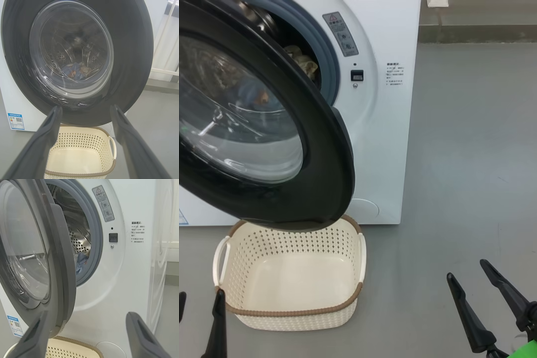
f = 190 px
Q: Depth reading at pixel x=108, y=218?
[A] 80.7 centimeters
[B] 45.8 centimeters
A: B
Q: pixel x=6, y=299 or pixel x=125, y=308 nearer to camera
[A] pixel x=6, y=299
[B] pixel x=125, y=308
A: B
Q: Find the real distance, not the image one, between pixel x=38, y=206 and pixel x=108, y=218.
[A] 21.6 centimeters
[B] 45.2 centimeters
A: A
